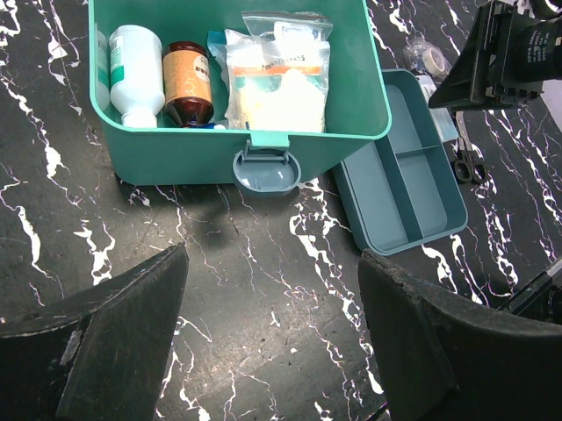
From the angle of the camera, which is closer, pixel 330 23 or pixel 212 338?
pixel 212 338

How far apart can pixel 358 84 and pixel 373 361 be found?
27.5 centimetres

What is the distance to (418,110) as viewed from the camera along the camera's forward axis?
44.8cm

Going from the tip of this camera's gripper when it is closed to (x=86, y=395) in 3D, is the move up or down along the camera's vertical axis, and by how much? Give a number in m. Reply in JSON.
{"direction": "down", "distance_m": 0.020}

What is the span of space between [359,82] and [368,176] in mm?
131

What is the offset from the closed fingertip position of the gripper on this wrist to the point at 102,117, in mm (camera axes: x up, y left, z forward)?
(73, 96, 45)

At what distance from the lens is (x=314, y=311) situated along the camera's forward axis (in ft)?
1.134

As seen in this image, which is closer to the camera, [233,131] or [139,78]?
[233,131]

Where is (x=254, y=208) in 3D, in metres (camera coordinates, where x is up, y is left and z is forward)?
(0.005, 0.021, 0.349)

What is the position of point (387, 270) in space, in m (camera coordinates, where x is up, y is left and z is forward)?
(-0.019, -0.037, 0.112)

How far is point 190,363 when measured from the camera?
295mm

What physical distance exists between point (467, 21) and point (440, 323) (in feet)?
2.133

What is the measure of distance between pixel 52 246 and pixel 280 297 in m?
0.204

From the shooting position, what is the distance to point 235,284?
1.064ft

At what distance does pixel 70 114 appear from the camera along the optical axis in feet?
1.009

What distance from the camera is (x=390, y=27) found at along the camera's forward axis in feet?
1.594

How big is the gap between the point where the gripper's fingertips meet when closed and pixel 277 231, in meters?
0.203

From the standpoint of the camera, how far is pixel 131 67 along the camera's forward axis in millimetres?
290

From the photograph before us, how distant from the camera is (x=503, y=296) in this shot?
0.441m

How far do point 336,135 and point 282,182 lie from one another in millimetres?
54

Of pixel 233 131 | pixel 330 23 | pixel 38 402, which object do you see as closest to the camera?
pixel 38 402

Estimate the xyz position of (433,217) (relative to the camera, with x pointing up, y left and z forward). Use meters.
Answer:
(-0.006, -0.198, 0.427)

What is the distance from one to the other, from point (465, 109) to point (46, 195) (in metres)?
0.479

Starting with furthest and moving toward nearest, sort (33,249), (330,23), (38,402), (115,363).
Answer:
(330,23), (33,249), (115,363), (38,402)

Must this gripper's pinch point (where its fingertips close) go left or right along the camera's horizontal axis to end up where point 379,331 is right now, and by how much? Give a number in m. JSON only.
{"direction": "right", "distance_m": 0.038}

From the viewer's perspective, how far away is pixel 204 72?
12.44 inches

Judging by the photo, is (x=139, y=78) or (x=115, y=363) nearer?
(x=115, y=363)
